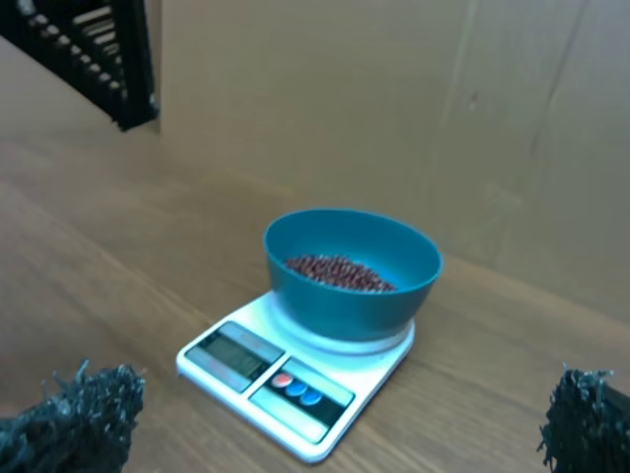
[INFO] forward fingertip travel left to the blue bowl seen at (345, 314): 211 mm
[INFO] sideways move to the white scale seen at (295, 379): left by 45 mm
[INFO] the blue bowl lateral position vs fingertips: left by 4 mm
